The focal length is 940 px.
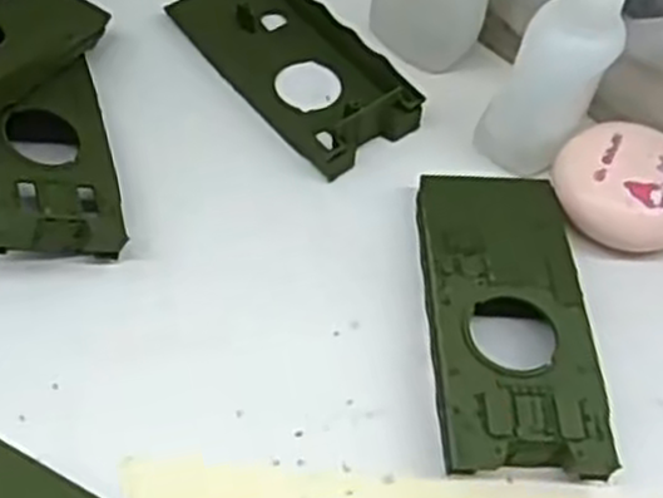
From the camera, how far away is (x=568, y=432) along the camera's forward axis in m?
0.28

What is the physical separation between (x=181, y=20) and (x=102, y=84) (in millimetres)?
46

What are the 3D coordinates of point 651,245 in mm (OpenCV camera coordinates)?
(103, -2, 325)

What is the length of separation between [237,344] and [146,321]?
0.03m

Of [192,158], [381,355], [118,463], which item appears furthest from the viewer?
[192,158]

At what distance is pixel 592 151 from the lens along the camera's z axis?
33.2cm

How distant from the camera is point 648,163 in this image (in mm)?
330

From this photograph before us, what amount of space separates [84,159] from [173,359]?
0.246 feet

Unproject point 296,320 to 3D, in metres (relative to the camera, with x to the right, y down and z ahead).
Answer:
(-0.012, 0.023, 0.311)

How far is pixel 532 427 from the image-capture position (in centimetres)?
27.8

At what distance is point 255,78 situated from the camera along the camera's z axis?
0.36m

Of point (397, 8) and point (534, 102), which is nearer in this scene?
point (534, 102)

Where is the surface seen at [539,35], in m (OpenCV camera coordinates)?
(0.067, -0.070, 0.314)

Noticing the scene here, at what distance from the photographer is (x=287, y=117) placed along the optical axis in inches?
13.92

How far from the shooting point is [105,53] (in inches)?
14.02

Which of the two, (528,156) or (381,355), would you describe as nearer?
(381,355)

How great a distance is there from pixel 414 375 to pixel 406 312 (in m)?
0.02

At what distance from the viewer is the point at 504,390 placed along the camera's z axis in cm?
28.3

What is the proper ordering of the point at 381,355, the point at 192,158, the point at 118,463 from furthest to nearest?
the point at 192,158, the point at 381,355, the point at 118,463

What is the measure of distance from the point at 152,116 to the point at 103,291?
0.08 metres

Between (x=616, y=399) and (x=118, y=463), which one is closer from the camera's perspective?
(x=118, y=463)

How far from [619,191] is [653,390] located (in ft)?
0.21

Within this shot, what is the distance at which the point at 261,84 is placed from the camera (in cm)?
36.1
